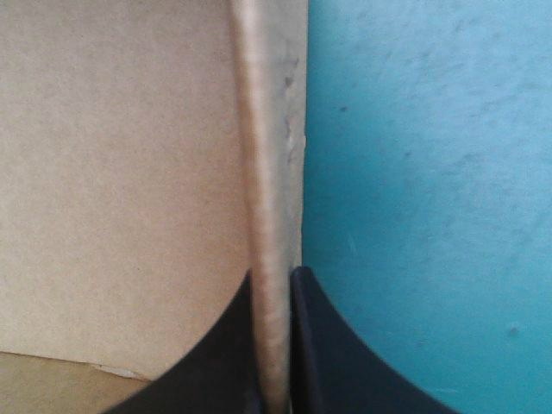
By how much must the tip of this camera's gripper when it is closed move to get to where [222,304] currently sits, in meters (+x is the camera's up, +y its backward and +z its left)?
(-0.020, -0.067, 0.025)

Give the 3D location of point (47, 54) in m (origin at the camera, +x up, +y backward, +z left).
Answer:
(0.054, -0.177, 0.094)

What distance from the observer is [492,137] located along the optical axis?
6.34 inches

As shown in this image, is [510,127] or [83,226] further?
[83,226]

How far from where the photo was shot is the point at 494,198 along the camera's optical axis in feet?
0.546

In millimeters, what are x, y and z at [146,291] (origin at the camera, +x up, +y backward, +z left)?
(-48, -196, 59)

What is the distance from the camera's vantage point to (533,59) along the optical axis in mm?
152

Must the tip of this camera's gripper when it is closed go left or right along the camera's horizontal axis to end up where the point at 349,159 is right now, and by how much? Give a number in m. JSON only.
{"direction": "right", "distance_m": 0.029}

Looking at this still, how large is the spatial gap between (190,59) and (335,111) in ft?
0.197

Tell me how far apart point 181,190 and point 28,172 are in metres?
0.073

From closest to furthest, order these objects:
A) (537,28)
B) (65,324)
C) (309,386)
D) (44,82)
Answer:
(309,386), (537,28), (44,82), (65,324)

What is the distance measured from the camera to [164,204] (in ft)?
0.603

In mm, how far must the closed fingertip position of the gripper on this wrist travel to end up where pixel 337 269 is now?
68

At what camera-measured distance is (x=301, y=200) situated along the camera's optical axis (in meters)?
0.180

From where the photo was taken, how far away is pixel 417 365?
0.189 metres

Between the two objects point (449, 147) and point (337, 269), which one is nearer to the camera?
point (449, 147)

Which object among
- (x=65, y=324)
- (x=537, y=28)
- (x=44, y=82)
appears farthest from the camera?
(x=65, y=324)

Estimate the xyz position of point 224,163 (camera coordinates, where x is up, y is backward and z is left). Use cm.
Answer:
(1.0, -17.3, 2.0)

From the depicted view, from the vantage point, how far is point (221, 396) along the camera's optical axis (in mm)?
63

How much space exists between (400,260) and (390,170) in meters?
0.039

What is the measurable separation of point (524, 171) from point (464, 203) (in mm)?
24

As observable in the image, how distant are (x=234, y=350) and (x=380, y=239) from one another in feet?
0.372

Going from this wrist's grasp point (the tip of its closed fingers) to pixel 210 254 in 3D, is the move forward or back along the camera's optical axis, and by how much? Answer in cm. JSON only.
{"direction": "forward", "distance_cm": 6.3}

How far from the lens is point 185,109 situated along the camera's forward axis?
0.560 ft

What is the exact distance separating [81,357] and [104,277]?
0.048m

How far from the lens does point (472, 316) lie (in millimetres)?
179

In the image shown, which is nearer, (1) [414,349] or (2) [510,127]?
(2) [510,127]
